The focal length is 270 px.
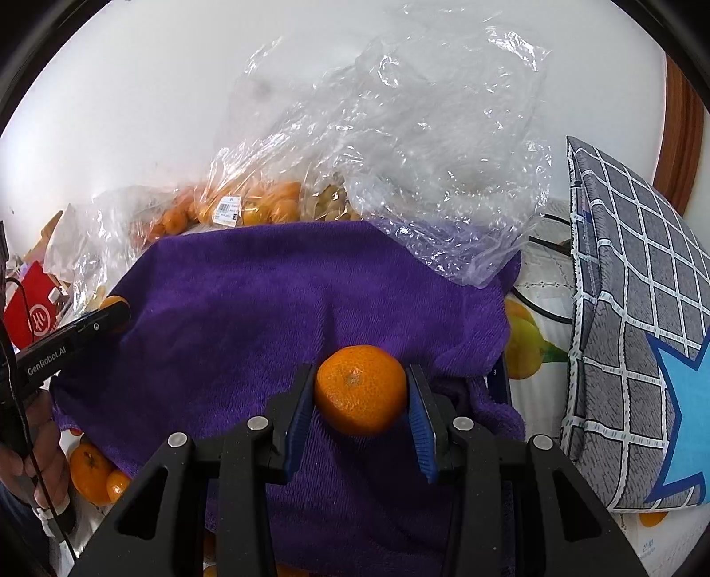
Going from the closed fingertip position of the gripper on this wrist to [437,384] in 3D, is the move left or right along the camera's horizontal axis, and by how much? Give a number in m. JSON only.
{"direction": "right", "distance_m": 0.037}

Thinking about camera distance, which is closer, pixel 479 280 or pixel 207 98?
pixel 479 280

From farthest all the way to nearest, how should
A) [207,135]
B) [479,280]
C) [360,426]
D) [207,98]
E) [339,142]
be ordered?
[207,135]
[207,98]
[339,142]
[479,280]
[360,426]

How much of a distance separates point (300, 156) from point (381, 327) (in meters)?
0.233

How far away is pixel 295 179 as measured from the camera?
0.288 metres

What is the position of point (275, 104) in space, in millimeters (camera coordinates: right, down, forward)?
(-106, -249, 267)

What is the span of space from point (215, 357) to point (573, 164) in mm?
358

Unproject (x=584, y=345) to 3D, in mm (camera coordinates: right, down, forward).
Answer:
(132, 25, 119)

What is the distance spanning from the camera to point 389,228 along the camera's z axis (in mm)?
190

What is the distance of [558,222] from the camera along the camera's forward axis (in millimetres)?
226

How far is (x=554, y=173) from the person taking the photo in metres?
0.275

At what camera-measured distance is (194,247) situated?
23.7 centimetres

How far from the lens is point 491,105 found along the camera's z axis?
123mm

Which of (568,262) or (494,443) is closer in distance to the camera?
(494,443)

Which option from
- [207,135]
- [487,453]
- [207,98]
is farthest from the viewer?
[207,135]

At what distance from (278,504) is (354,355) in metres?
0.083

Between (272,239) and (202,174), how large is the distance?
0.939 ft

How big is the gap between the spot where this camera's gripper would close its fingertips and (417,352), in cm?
4.0

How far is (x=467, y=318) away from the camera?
135 mm

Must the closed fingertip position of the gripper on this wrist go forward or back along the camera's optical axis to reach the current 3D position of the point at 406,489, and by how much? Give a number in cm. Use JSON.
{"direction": "back", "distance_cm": 3.0}

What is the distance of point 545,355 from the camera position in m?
0.144

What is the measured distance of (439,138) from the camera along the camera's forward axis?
0.592 ft

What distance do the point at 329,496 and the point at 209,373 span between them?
111 millimetres

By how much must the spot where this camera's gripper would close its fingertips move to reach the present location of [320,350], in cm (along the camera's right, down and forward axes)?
(-2.5, -0.7, 3.1)

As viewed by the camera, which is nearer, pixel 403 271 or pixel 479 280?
pixel 479 280

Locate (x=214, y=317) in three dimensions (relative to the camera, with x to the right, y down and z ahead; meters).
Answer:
(-0.115, 0.013, 0.194)

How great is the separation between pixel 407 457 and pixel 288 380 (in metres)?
0.079
